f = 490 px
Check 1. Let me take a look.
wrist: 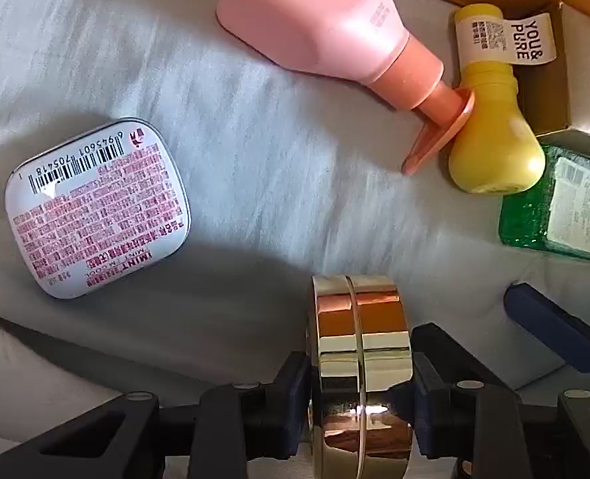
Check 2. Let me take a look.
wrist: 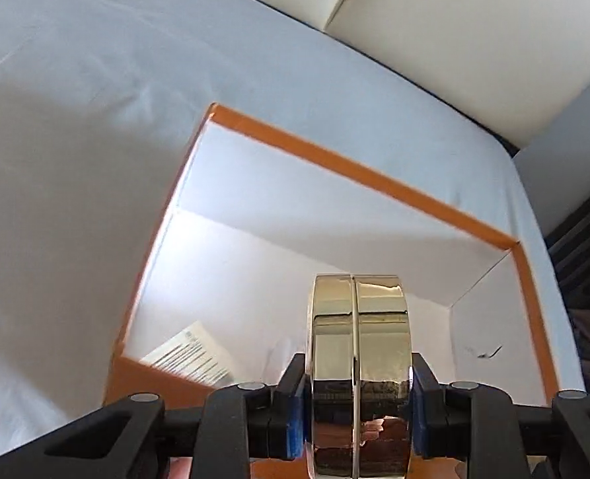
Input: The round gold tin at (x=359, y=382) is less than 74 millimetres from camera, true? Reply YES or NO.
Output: NO
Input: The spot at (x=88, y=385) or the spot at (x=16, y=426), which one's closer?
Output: the spot at (x=16, y=426)
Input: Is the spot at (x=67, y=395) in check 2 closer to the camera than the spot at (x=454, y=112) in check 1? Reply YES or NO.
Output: NO
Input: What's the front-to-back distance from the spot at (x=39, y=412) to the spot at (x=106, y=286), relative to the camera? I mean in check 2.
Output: 78 millimetres
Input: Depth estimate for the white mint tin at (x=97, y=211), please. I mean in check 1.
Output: 142 millimetres
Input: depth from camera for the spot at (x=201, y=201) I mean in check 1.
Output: 168 millimetres
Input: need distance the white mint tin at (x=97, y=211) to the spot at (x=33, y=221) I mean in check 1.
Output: 21 millimetres
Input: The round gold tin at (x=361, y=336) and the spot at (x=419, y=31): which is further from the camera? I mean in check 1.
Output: the spot at (x=419, y=31)
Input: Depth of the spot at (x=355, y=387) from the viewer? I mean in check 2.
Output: 116 millimetres
